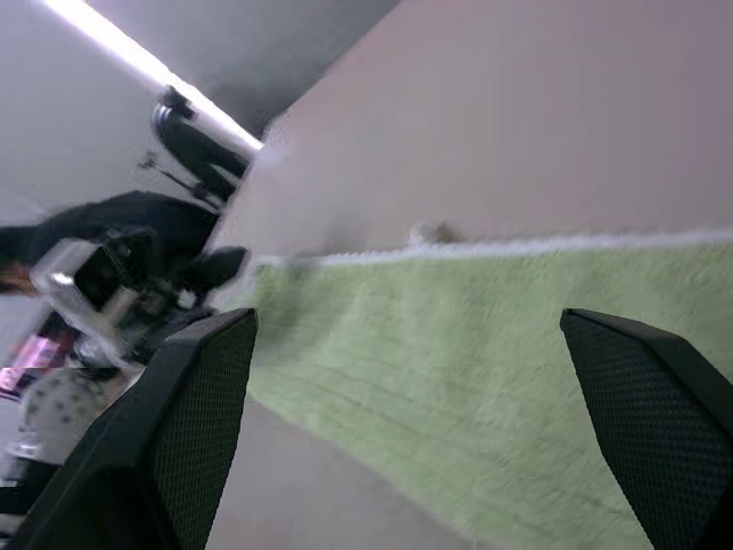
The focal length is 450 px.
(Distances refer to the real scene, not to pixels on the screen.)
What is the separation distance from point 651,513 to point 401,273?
20.5cm

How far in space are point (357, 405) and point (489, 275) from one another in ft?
0.325

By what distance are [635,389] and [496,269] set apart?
0.477 ft

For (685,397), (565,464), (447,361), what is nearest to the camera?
(685,397)

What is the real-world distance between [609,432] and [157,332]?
1.015ft

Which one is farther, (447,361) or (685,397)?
(447,361)

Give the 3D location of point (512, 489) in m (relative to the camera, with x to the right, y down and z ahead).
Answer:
(0.055, 0.078, 0.162)

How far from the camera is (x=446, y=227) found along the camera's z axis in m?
0.265

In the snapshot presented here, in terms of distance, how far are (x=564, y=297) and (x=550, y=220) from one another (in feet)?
0.144

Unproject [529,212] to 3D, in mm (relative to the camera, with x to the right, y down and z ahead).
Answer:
(83, -31, 222)

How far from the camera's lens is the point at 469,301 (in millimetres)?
219

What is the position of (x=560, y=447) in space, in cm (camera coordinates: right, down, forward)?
(7.0, 6.0, 15.7)

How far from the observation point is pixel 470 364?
0.202m

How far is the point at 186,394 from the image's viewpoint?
0.064m

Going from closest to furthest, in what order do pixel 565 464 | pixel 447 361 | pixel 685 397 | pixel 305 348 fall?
pixel 685 397 → pixel 565 464 → pixel 447 361 → pixel 305 348

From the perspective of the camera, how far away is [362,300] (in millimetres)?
287

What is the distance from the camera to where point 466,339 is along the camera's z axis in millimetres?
210

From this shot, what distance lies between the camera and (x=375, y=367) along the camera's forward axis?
0.809ft

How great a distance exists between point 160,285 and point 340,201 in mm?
166

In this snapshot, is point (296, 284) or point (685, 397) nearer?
point (685, 397)

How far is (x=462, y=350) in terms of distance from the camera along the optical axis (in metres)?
0.209

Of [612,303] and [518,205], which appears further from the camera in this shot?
[518,205]

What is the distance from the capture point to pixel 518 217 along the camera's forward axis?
8.88 inches
